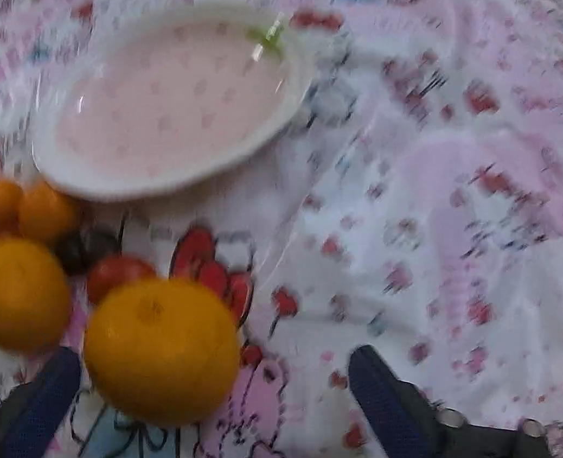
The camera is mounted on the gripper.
How long would a straight line from the spot at <256, 282> to the spot at <419, 205> be? [centimeters] A rough figure will do.
9 cm.

Please tell me the depth of the spot at <244, 152> as seen from the camera. [centimeters] A rough figure will do.
16 cm.

I want to know how far the spot at <79, 75> is from the camera. [centimeters] A rough figure will do.
21 cm.

Figure out whether the spot at <256, 282> or the spot at <127, 80> is nearer the camera.
The spot at <256, 282>.

If I drew a straight line from the spot at <211, 141> to the spot at <79, 75>, how long would it be? [centimeters] A rough figure will do.
14 cm.

Let me know the depth of the spot at <129, 303>. [centimeters] A rough figure will do.
10 cm.

